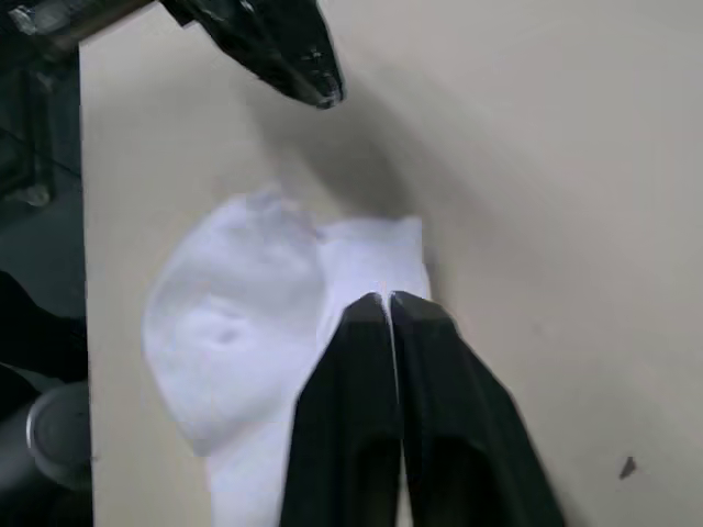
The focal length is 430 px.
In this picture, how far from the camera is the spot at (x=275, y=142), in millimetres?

227mm

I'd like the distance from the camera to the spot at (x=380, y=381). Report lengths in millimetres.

64mm

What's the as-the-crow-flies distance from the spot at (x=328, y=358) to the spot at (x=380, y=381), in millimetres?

11mm

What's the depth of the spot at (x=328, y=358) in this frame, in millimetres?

71mm

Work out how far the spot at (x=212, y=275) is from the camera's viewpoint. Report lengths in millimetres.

167mm

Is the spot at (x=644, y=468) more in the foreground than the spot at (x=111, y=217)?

yes

